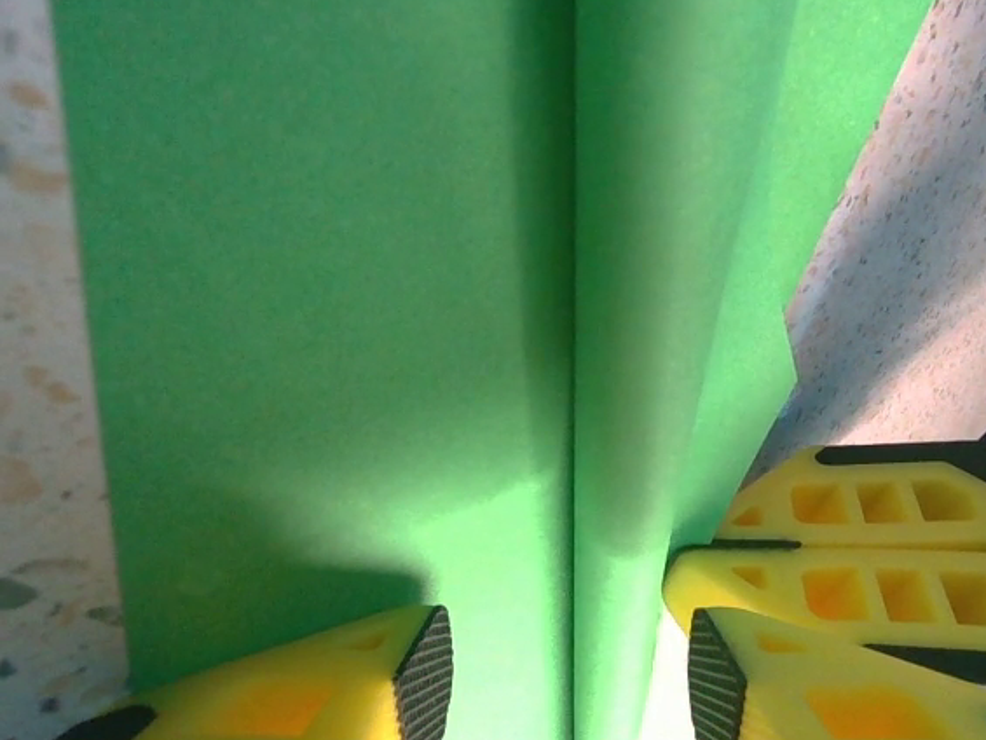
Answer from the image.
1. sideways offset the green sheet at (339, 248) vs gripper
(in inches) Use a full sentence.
To be in line with the green sheet at (339, 248), the fingertips should slide 0.8 in left.
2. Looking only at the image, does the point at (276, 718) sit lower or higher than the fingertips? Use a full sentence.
In the image, the point at (276, 718) appears lower than the fingertips.
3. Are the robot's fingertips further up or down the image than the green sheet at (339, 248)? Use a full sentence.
In the image, the robot's fingertips appear further down.
